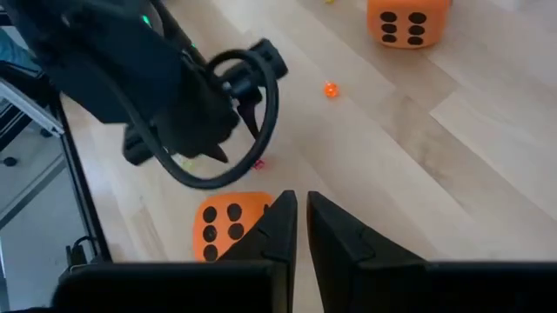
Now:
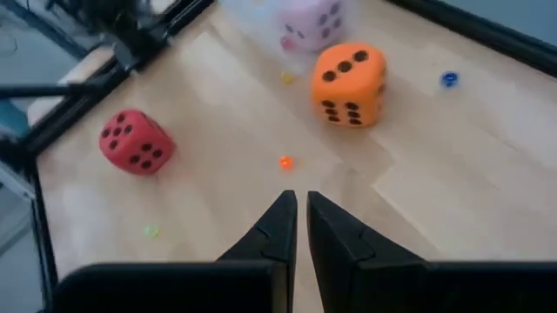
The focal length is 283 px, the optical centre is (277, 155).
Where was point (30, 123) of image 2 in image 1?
hidden
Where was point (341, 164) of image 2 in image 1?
[395, 91]
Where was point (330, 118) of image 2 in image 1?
[384, 38]
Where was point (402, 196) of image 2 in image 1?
[467, 124]
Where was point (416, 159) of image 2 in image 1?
[485, 82]
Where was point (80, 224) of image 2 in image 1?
[112, 160]
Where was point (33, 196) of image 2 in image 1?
[62, 132]
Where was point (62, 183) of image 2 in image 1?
[88, 120]
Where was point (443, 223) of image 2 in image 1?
[515, 152]
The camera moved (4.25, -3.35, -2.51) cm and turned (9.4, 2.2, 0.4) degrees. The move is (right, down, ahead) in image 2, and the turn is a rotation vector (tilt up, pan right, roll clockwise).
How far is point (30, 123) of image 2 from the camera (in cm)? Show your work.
In image 1: hidden, so can't triangulate
Depth ≈ 65.9 cm
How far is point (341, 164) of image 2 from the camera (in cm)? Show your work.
In image 1: (395, 91)
Lens distortion: small
Without the rotation = (395, 91) rotated by (-9.4, -2.2, -0.4) degrees = (380, 138)
Disparity in x = 380 − 341 = 39 px
Pixels from centre = 380 − 277 = 103 px
Depth = (focal length × move right − pixels from centre × move ahead) / disparity = (283 × 4.25 − 103 × (-2.51)) / 39 = (1202.75 − (-258.53)) / 39 = 1461.28 / 39 = 37.5 cm
